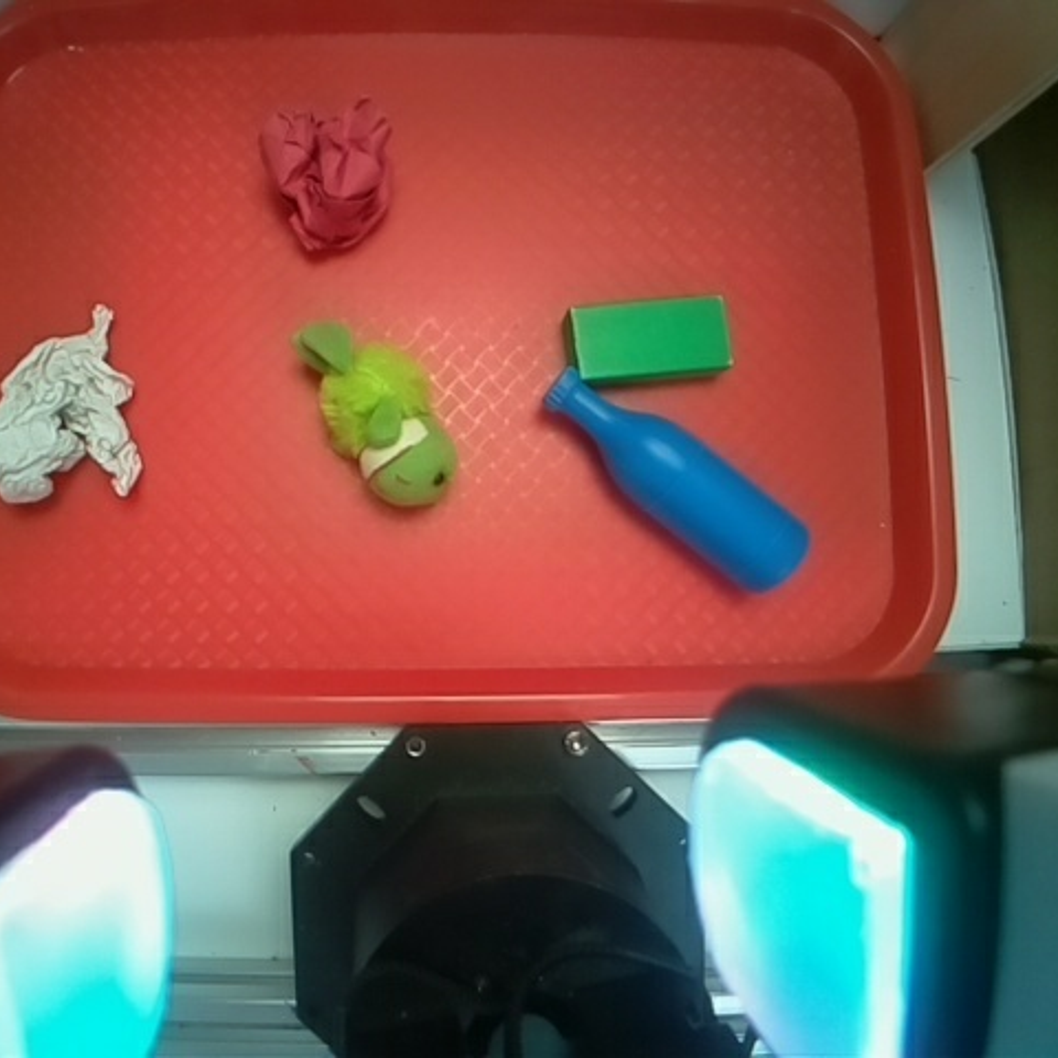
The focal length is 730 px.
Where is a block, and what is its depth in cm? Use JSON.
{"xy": [651, 340], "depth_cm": 27.2}
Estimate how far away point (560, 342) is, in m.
0.288
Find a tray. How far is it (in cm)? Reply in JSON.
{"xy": [430, 640], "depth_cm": 28.2}
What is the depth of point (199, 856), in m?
0.279
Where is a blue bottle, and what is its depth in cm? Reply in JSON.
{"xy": [677, 479], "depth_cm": 25.9}
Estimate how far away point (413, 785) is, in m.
0.270
